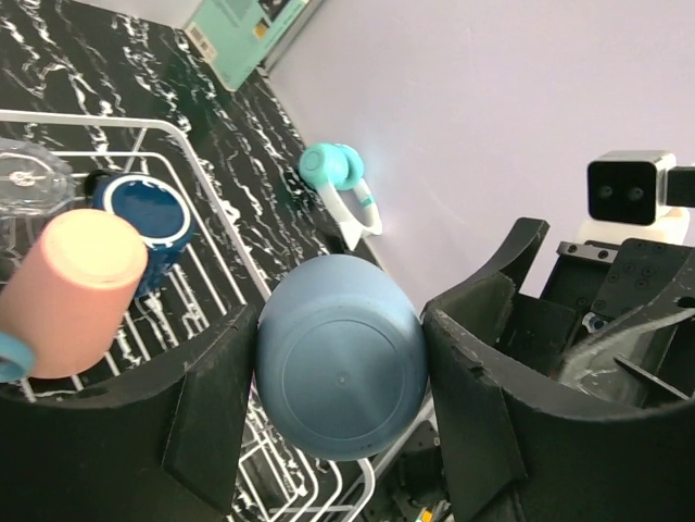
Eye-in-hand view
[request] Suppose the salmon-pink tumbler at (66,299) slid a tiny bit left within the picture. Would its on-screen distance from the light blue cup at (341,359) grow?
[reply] yes
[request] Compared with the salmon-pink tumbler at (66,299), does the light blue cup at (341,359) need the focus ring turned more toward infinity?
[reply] no
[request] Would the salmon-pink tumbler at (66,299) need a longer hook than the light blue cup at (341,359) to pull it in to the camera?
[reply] yes
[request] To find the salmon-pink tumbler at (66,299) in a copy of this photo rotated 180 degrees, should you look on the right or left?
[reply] right
